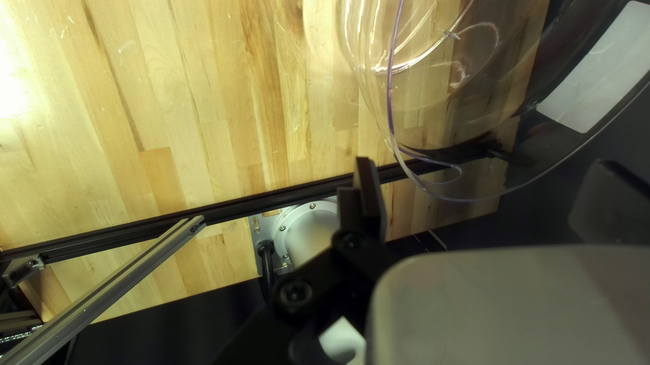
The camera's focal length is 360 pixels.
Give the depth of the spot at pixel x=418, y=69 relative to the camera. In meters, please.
0.492
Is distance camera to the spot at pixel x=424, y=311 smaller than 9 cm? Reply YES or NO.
YES.
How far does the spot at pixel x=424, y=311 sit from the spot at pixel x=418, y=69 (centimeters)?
47.4
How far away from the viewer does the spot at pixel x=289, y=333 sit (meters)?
0.086
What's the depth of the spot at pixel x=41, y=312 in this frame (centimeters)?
48.2
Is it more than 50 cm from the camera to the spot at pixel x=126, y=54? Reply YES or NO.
NO.
